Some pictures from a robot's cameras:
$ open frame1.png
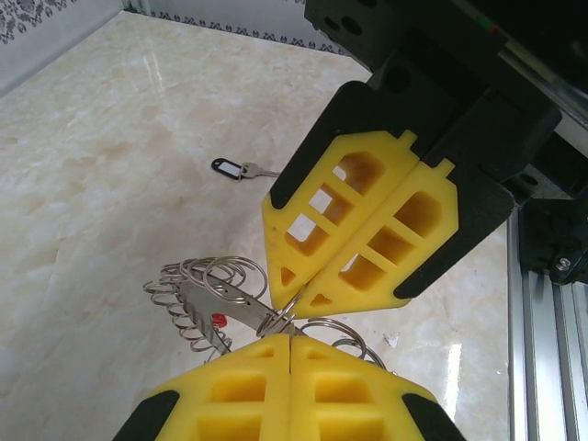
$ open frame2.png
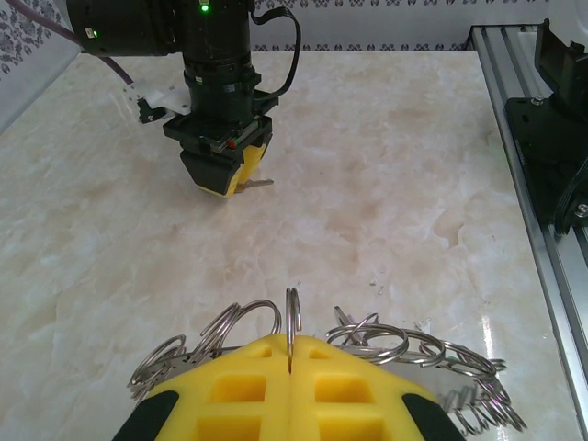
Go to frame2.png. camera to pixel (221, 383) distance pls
0.072 m

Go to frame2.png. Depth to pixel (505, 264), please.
0.330 m

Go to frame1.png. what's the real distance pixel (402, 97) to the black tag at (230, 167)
0.377 m

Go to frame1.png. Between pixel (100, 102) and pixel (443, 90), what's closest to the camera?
Pixel (443, 90)

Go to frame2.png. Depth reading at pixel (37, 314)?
0.347 m

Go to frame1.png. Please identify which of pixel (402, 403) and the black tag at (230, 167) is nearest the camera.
Pixel (402, 403)

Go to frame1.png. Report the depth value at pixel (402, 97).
0.085 m

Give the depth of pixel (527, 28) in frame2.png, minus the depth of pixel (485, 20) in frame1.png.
0.497 m

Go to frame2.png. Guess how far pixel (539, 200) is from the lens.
0.361 m

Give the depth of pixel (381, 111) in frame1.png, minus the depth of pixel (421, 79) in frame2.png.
-0.434 m

